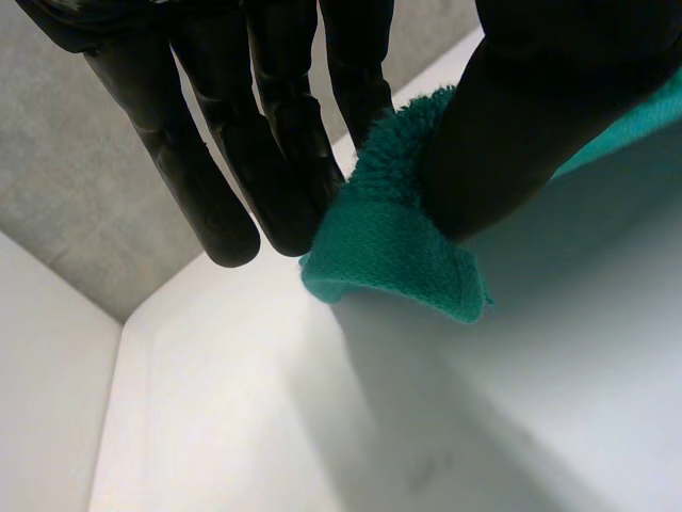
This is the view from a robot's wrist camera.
**Question:** What distance separates pixel [139, 397] from the camera in meters? Number only.
**Answer:** 0.45

**Question:** i need the depth for pixel [542, 283]
Report lengths in meters. Number only.
**Answer:** 0.25

**Question:** In three-dimensional space, how far apart are pixel [139, 397] and pixel [102, 448] in meters? Number only.
**Answer:** 0.06

**Question:** i need the depth for pixel [257, 396]
Report lengths in meters. Number only.
**Answer:** 0.33

**Question:** What is the distance between pixel [542, 283] and pixel [188, 381], measured point to point in meters? Number only.
**Answer:** 0.34

